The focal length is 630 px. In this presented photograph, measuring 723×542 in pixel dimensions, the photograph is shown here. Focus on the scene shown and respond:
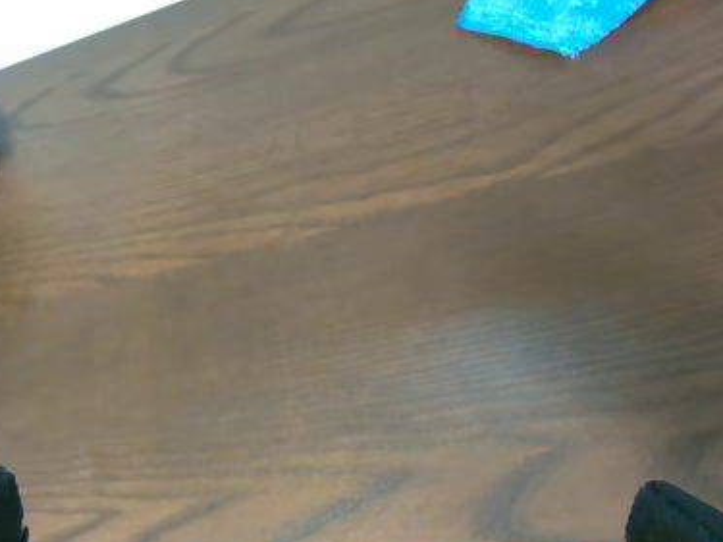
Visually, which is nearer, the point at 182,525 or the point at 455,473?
the point at 455,473

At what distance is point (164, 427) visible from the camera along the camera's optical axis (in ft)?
1.346

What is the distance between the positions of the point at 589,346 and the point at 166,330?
286mm

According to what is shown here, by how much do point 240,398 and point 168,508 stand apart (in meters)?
0.081

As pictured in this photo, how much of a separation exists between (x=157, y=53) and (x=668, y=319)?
52.9 centimetres

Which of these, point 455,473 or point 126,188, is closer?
point 455,473

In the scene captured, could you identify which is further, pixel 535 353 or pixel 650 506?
pixel 535 353

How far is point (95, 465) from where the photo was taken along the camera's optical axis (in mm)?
410

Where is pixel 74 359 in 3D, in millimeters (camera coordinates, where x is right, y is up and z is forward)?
(-220, -68, 461)

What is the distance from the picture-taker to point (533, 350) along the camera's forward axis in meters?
0.368

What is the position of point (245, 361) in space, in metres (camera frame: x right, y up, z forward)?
(-0.079, -0.062, 0.418)

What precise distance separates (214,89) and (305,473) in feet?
1.204

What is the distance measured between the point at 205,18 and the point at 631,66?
408 millimetres

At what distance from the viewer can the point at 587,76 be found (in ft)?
1.499

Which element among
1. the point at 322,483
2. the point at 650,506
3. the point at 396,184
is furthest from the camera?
the point at 396,184

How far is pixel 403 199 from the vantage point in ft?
1.473

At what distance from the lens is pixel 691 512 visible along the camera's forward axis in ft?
0.272

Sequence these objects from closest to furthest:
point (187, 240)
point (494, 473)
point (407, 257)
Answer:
point (494, 473), point (407, 257), point (187, 240)

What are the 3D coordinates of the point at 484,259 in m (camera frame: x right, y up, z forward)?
(0.078, 0.007, 0.407)

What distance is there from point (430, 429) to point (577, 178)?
0.189m

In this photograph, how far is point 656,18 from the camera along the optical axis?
465 millimetres

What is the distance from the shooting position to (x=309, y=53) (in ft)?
1.830

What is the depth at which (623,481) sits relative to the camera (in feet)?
1.055
